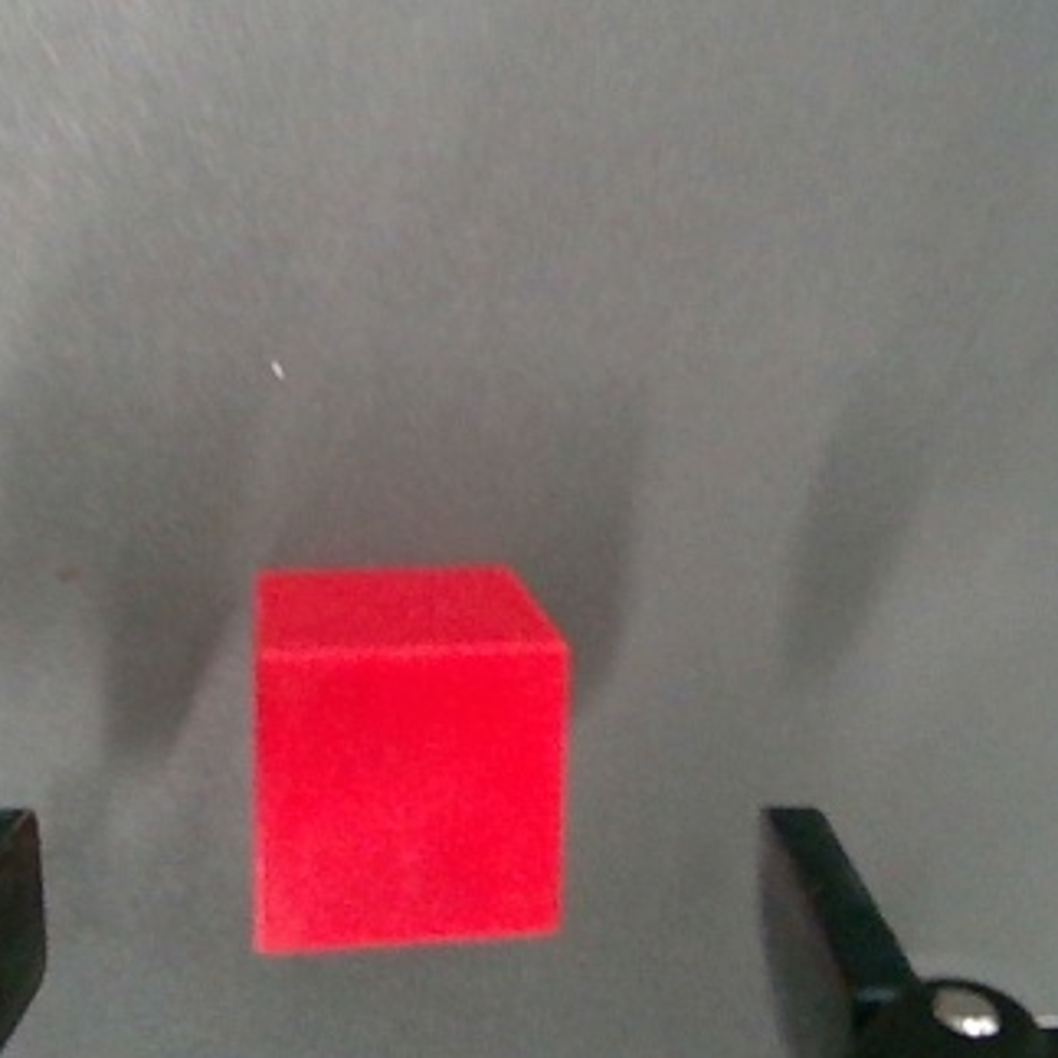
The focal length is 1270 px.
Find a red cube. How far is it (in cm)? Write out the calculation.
Location: (407, 686)
Opposite edges: (257, 759), (561, 759)
Span in the image = 561 − 257 = 304 px
Real span ≈ 3.2 cm
Depth = focal length × real span / span in the image = 1270 × 3.2 / 304 = 13.4 cm
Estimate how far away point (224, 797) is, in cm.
17.4
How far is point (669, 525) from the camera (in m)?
0.179
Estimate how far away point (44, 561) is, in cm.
16.6
